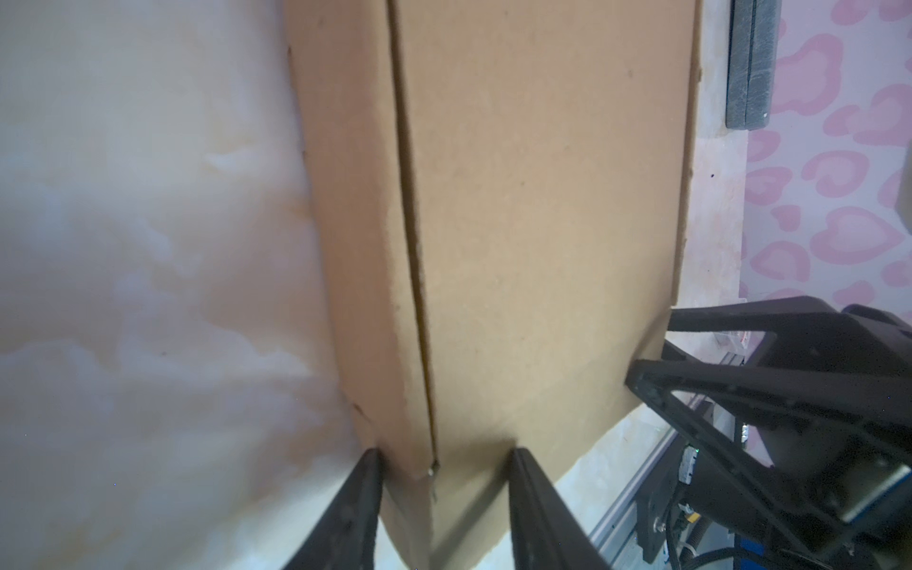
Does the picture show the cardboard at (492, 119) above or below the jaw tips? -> Above
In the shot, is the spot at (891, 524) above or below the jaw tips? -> Below
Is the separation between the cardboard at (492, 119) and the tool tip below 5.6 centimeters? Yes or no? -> No
